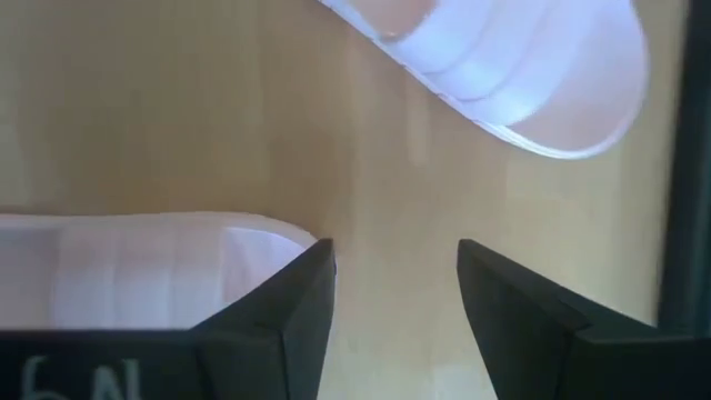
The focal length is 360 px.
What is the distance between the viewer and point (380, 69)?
205 mm

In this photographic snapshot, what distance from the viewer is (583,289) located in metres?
0.230

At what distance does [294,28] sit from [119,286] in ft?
0.518

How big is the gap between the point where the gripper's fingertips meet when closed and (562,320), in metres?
0.054

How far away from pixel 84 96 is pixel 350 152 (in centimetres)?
15.5

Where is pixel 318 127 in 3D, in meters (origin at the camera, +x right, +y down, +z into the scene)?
(-0.021, -0.041, 0.210)

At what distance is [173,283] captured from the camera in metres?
0.169

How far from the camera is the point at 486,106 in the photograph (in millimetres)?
172

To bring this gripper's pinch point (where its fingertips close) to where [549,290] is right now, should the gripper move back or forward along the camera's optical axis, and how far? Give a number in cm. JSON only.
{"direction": "back", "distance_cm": 3.8}

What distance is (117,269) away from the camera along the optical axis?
0.528 ft

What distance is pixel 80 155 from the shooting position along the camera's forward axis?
0.209 m

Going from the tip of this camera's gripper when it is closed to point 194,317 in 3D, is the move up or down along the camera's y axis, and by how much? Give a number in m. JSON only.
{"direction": "down", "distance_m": 0.038}

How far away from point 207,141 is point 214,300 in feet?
0.301

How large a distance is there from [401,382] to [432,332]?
0.134 feet

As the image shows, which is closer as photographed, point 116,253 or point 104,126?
point 116,253

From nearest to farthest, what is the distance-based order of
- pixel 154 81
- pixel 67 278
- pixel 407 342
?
pixel 67 278, pixel 154 81, pixel 407 342

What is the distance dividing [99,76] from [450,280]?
239mm

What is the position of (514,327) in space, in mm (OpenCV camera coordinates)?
(33, 27, 74)

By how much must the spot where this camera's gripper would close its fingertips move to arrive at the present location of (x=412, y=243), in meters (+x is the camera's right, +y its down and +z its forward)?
(0.025, 0.010, 0.113)

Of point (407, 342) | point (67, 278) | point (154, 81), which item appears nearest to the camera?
point (67, 278)

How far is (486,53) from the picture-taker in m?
0.155

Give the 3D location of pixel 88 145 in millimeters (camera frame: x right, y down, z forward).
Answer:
(-156, -31, 208)

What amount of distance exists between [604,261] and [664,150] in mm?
76

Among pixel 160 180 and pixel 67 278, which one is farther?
pixel 160 180

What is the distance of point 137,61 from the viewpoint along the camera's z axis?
0.202 meters

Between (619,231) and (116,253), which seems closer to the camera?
(116,253)

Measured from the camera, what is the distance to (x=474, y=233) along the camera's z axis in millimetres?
222
